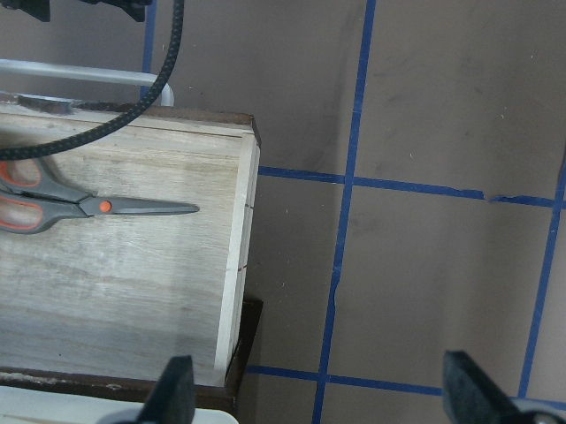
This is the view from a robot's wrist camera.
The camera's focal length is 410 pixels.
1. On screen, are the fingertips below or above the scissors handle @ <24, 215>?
Below.
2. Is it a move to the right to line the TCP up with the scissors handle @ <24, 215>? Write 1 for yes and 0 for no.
0
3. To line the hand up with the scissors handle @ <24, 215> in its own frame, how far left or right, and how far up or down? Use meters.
0.25 meters left; 0.03 meters up.
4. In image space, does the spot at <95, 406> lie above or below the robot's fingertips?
Below.
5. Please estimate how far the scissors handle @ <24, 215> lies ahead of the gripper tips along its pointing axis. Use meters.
0.21 meters.
